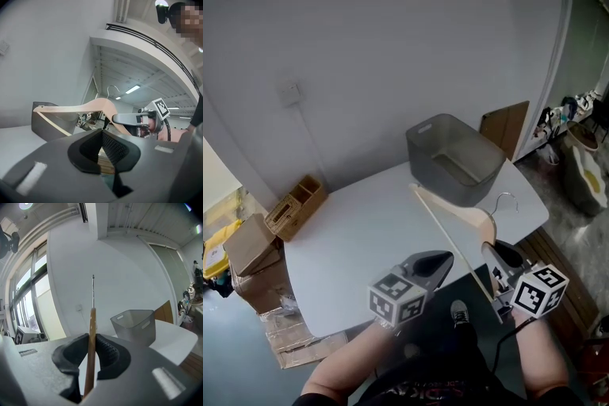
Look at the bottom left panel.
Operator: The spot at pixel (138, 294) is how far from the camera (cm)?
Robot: About 88.9 cm from the camera.
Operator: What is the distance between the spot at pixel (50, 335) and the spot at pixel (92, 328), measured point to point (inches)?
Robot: They're about 70.0 in apart.
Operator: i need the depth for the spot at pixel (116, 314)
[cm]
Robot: Roughly 85.3 cm from the viewpoint.
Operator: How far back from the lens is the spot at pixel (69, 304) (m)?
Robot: Maybe 0.820 m.
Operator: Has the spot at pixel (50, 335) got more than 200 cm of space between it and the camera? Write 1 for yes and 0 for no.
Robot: 0
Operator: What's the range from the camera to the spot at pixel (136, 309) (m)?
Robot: About 0.557 m from the camera.
